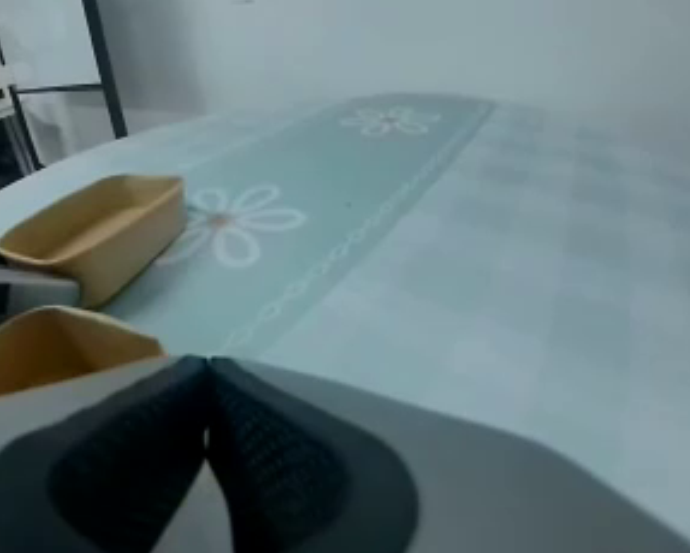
In the actual world, pixel (56, 106) is how far from pixel (530, 73)?
[A] 67 cm
[B] 34 cm
[C] 258 cm
[D] 132 cm
C

Which of pixel (349, 272) or pixel (227, 191) is the shorter distance from the camera?
[A] pixel (349, 272)
[B] pixel (227, 191)
A

Who's farther from the camera here, pixel (104, 85) or pixel (530, 73)?
[A] pixel (530, 73)
[B] pixel (104, 85)
B

